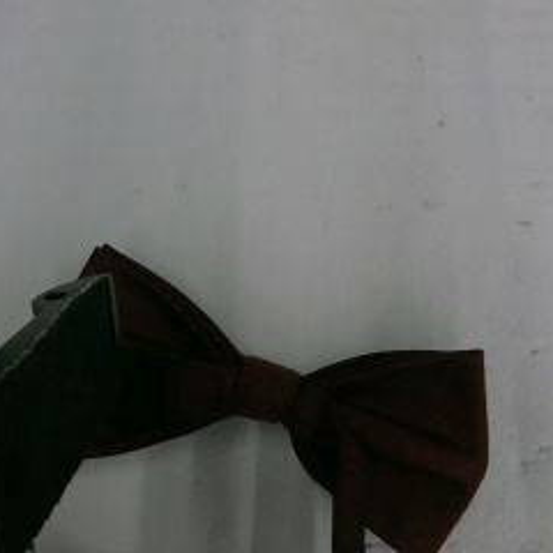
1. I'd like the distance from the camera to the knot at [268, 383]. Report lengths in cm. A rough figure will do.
13
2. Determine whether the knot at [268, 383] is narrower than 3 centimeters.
yep
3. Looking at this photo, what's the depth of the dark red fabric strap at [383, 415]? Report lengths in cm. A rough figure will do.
13
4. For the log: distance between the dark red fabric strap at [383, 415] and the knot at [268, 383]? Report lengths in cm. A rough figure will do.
3
